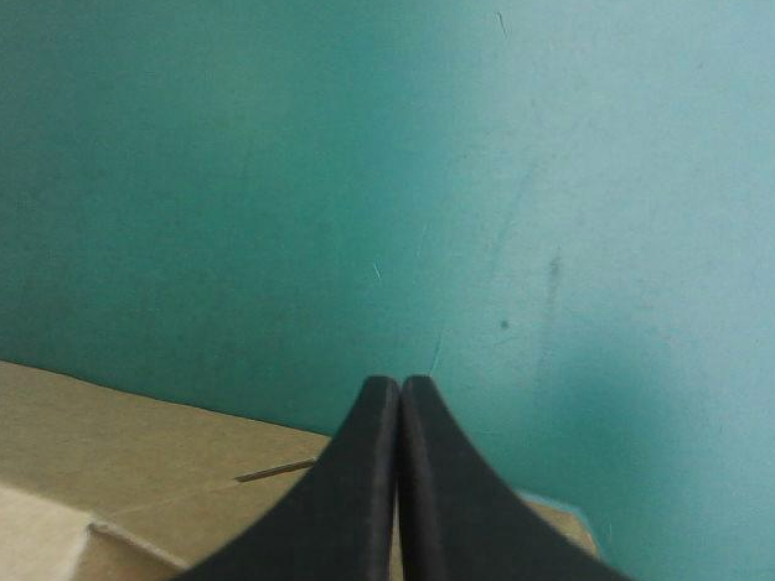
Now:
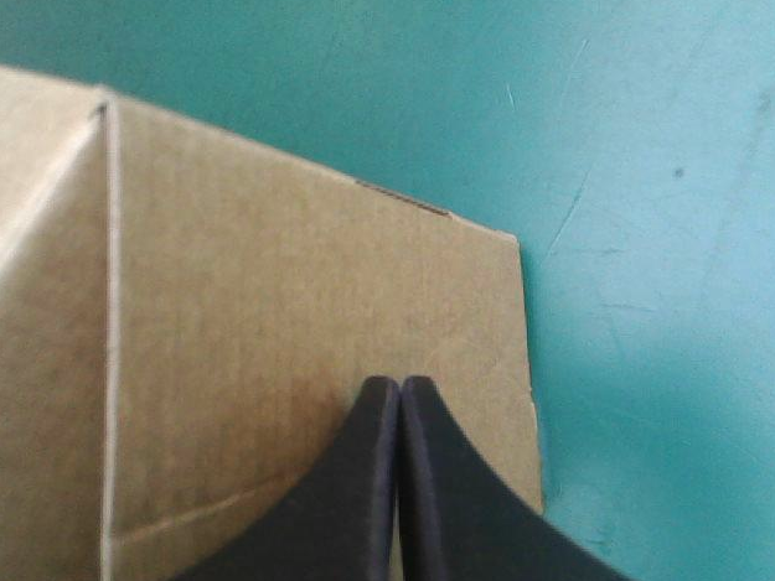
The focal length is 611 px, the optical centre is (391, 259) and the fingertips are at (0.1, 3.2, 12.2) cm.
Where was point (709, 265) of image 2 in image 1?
[535, 393]
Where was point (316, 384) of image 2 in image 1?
out of view
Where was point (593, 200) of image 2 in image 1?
[449, 349]
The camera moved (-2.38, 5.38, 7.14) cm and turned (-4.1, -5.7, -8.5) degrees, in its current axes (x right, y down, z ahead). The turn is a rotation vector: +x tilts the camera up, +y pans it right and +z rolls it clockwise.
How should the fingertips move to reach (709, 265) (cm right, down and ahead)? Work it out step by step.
Match in image 1: (535, 393)
Lens distortion: small
Corrected for the turn = (535, 393) rotated by (4.1, 5.7, 8.5) degrees = (579, 375)
Disparity in x = 579 - 709 = -130 px
Pixels from centre = 579 - 391 = 188 px
Depth = (focal length * move right - pixels from centre * move ahead) / disparity = (611 * (-2.38) - 188 * 7.14) / (-130) = (-1454.18 - 1342.32) / (-130) = -2796.5 / (-130) = 21.5 cm
Right of the camera = (x - centre x) * depth / focal length = (709 - 391) * 21.5 / 611 = 11.2 cm
Down from the camera = (y - centre y) * depth / focal length = (265 - 259) * 21.5 / 611 = 0.2 cm
From the fingertips = (right, down, depth) - fingertips = (11.2, 0.2, 21.5) - (0.1, 3.2, 12.2) = (11.1, -3.0, 9.3) cm
Would the fingertips close on that exact spot? no
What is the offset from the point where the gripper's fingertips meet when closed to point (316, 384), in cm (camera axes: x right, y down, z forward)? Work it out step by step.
Match in image 1: out of view, so can't triangulate
Estimated depth: about 11.7 cm
Right of the camera = (x - centre x) * depth / focal length = (316 - 391) * 11.7 / 611 = -1.4 cm
Down from the camera = (y - centre y) * depth / focal length = (384 - 259) * 11.7 / 611 = 2.4 cm
From the fingertips = (right, down, depth) - fingertips = (-1.4, 2.4, 11.7) - (0.1, 3.2, 12.2) = (-1.5, -0.8, -0.5) cm
Would the fingertips close on that exact spot? yes
